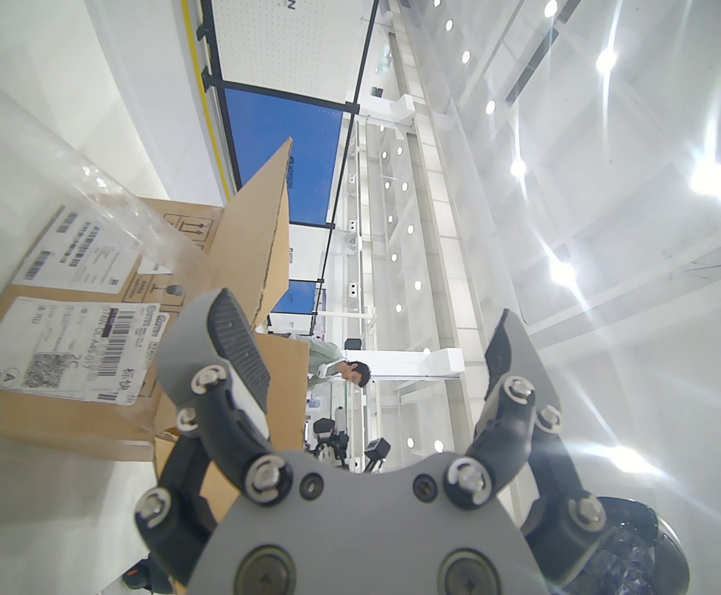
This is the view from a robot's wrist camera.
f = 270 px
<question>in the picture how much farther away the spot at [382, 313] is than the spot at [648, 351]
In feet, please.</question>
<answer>approximately 16.2 feet</answer>
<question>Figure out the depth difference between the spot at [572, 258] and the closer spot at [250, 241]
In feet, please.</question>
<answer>approximately 12.7 feet</answer>
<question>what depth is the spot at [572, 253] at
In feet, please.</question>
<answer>approximately 13.4 feet</answer>
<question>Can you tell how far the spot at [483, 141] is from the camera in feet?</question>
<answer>approximately 19.5 feet</answer>
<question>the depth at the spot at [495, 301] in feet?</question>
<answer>approximately 18.2 feet</answer>
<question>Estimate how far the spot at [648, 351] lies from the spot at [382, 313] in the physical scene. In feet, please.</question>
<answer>approximately 19.0 feet</answer>
